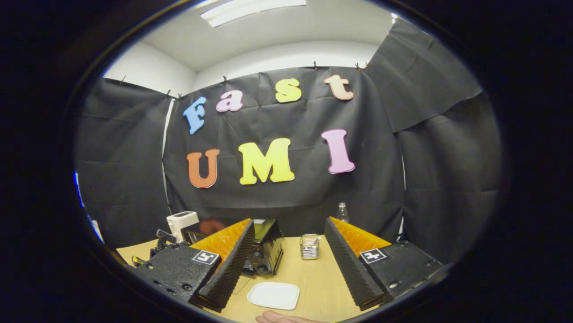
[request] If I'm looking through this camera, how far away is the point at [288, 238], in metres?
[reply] 0.717 m or so.
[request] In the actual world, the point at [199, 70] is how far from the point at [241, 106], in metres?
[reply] The distance is about 1.409 m.
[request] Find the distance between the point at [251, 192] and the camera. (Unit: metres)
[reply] The depth is 0.824 m.
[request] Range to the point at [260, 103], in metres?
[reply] Maybe 0.905 m.
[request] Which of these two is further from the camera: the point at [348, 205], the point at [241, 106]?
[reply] The point at [241, 106] sits farther back.
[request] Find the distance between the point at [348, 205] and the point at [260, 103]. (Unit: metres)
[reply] I get 0.944 m.
